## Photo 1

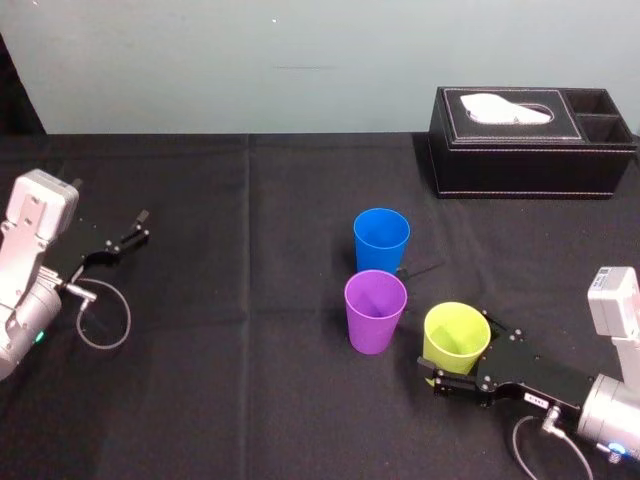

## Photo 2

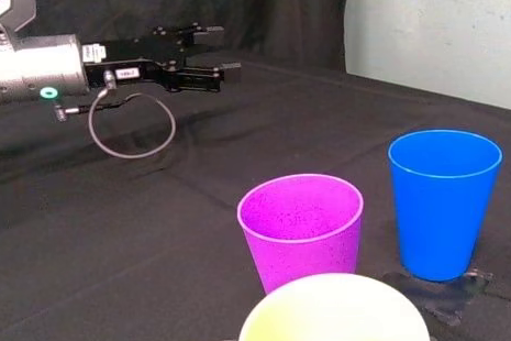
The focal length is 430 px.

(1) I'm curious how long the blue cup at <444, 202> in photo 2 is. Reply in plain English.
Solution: In the real world, the longest dimension of the blue cup at <444, 202> in photo 2 is about 9.7 centimeters.
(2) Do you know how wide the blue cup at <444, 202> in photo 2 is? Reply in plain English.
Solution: Edge to edge, the blue cup at <444, 202> in photo 2 spans 5.2 centimeters.
